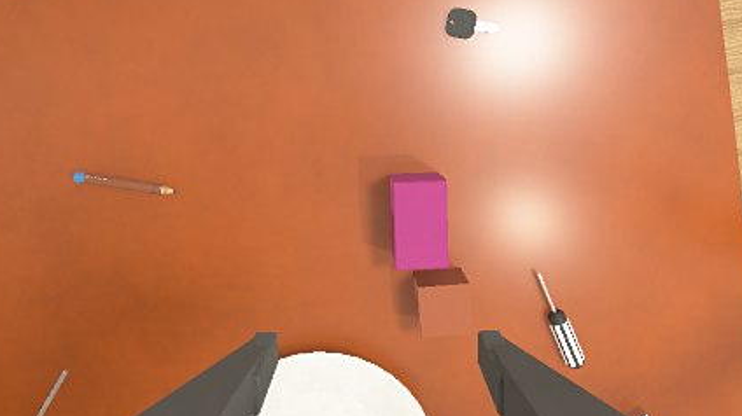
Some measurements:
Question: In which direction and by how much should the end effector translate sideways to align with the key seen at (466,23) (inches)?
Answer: right 3.3 inches

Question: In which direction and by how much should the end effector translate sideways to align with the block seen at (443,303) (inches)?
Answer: right 2.3 inches

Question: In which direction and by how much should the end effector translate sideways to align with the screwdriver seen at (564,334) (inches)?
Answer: right 7.0 inches

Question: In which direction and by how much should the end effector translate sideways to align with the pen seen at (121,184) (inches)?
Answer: left 9.3 inches

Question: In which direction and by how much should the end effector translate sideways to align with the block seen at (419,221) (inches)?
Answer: right 1.4 inches

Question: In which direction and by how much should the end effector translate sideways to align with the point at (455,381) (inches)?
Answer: right 3.1 inches

